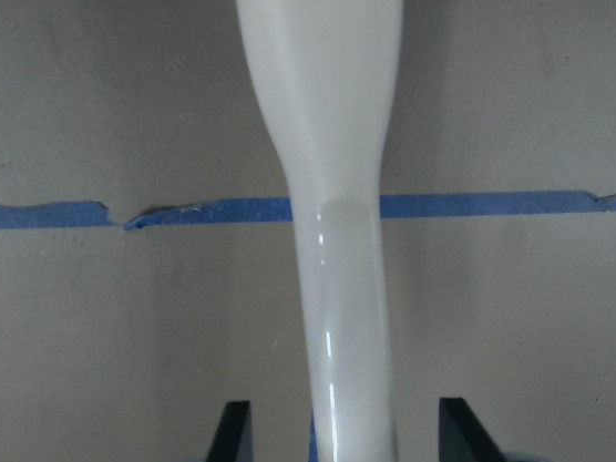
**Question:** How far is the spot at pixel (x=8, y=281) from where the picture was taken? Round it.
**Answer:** 19cm

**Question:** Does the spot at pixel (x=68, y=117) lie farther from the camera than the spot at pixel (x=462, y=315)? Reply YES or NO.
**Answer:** NO

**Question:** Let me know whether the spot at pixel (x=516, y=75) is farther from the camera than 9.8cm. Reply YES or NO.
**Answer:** YES

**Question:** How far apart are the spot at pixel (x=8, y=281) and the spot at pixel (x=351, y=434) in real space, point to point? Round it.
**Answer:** 14cm

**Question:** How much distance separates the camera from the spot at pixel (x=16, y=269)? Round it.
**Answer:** 19cm

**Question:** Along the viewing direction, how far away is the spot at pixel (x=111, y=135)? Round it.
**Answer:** 17cm

